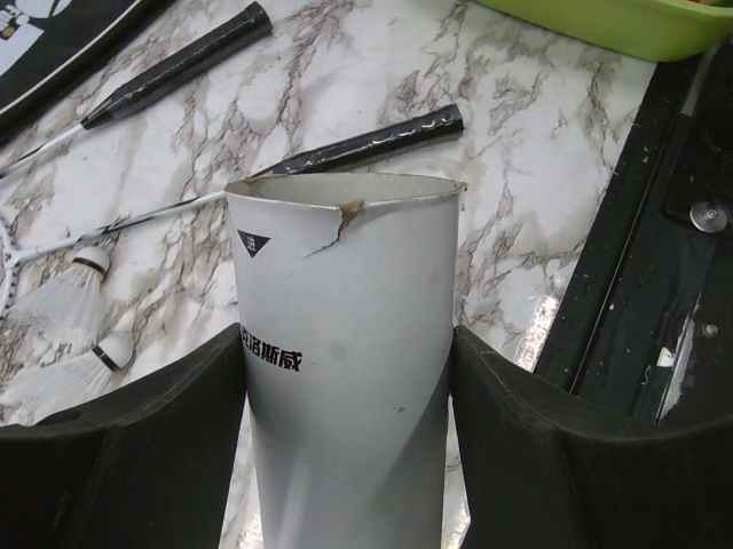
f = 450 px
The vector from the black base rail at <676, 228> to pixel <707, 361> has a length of 114 millimetres.
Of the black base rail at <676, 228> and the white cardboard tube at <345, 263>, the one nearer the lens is the white cardboard tube.
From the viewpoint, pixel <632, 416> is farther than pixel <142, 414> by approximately 263 millimetres.
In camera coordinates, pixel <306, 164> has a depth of 391 millimetres.
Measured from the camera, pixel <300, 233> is 100 millimetres away.
